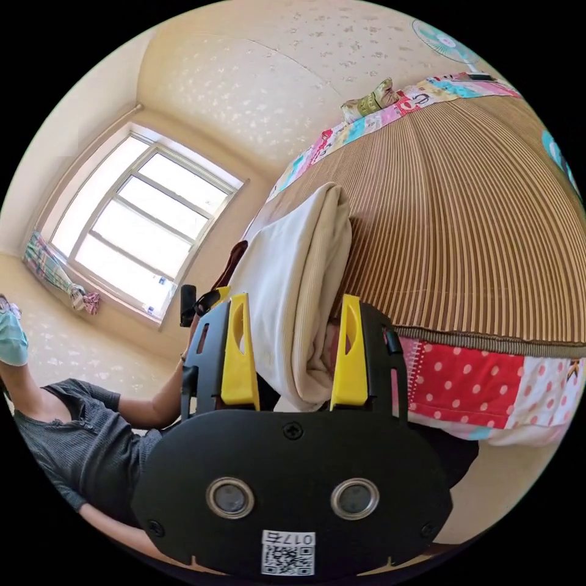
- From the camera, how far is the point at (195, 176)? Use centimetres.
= 216
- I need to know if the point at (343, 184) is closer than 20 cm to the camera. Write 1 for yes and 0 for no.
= 0
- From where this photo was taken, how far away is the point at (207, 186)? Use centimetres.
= 228
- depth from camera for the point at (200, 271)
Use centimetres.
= 221
